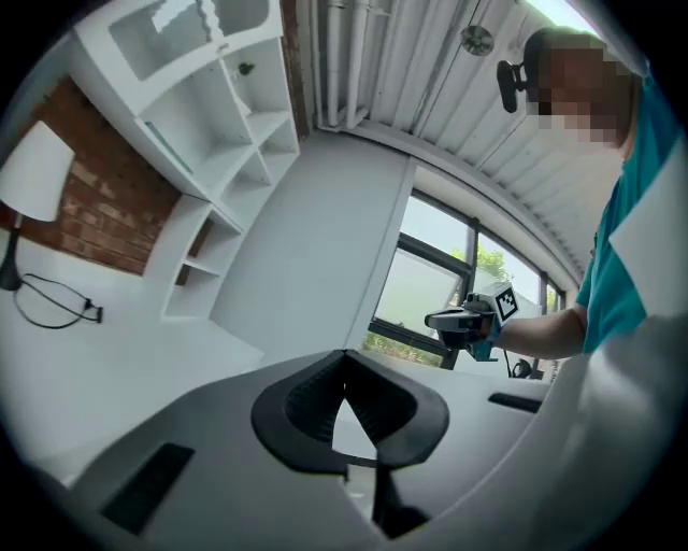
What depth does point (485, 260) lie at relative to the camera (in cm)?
159.8

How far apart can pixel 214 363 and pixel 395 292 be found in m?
1.524

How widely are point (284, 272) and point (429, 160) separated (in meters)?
1.739

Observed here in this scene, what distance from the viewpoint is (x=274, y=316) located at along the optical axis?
1.031 meters

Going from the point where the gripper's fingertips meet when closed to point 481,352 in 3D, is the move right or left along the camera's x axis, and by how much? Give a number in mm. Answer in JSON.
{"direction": "right", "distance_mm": 281}

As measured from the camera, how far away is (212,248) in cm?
75.7

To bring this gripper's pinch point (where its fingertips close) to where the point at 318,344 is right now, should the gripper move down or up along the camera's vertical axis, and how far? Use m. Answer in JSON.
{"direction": "down", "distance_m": 0.411}

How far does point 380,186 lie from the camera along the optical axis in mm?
1292

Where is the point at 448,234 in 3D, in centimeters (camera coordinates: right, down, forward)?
(121.1, -46.3, 164.8)

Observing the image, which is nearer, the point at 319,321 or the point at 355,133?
the point at 319,321

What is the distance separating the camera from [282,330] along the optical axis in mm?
1015

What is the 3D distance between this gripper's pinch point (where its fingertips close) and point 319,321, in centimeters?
98.2

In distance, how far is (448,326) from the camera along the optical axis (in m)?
0.282

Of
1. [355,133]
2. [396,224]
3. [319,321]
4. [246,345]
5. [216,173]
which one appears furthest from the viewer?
[355,133]

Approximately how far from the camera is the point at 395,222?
1215 mm

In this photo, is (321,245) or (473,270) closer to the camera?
(321,245)

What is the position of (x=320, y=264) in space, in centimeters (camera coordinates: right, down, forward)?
(-15.6, -7.1, 112.1)

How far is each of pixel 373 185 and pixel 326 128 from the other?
0.741 metres

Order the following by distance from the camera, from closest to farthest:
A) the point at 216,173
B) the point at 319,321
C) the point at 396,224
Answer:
1. the point at 216,173
2. the point at 319,321
3. the point at 396,224

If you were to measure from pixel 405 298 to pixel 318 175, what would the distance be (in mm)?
1437

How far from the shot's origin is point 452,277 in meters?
1.603

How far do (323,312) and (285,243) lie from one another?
56.3cm

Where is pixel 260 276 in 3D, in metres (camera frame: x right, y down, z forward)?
(-0.585, 0.012, 1.079)

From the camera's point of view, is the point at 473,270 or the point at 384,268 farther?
the point at 473,270

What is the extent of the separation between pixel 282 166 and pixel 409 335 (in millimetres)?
1618

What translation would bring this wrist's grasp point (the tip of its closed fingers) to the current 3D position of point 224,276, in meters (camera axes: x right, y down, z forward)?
(-0.637, -0.044, 0.638)

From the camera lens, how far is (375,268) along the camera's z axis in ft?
3.697
